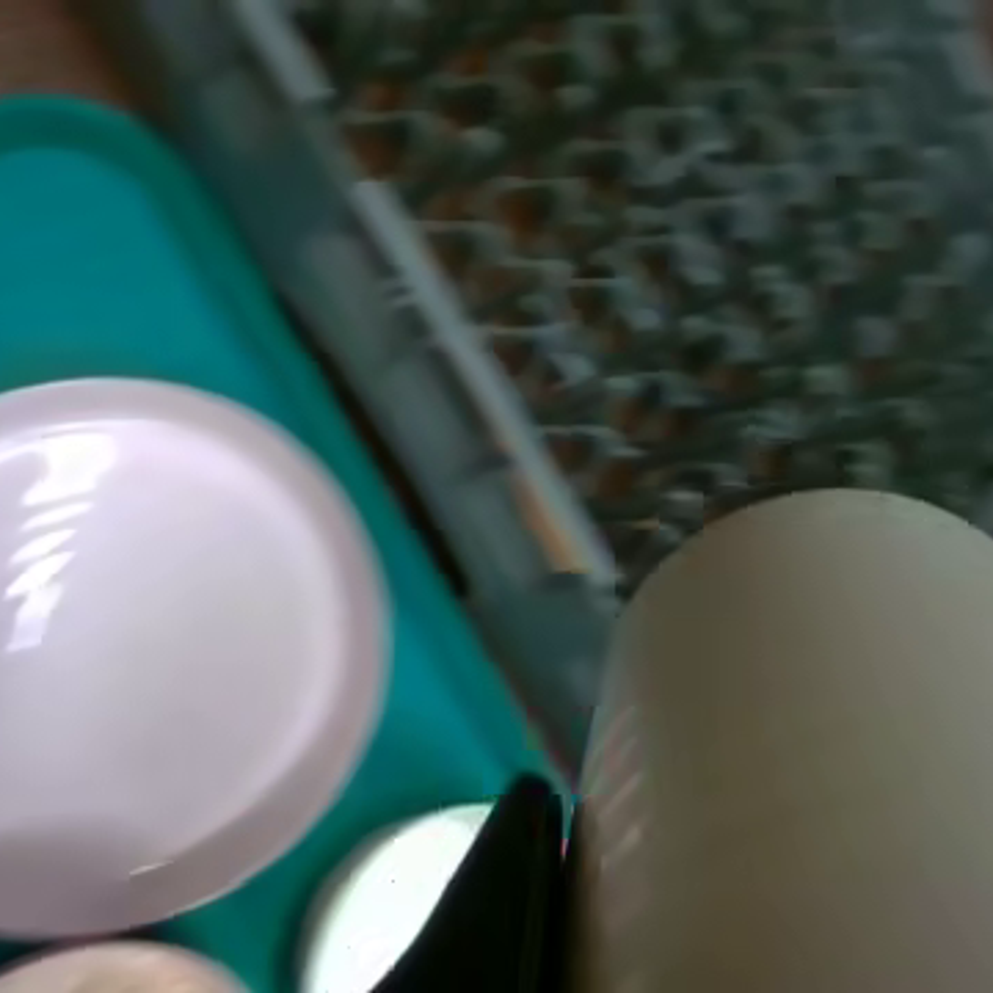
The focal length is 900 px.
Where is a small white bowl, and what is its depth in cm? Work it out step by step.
Pixel: (95, 679)
Edge pixels: (36, 936), (165, 383)
Span in pixels = √((165 - 36)² + (936 - 383)²) = 568 px
Physical span ≈ 18.8 cm
Depth = focal length · physical span / span in pixels = 900 · 18.8 / 568 = 29.8 cm
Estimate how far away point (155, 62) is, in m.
0.318
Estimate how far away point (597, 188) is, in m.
0.444
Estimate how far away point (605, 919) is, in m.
0.065
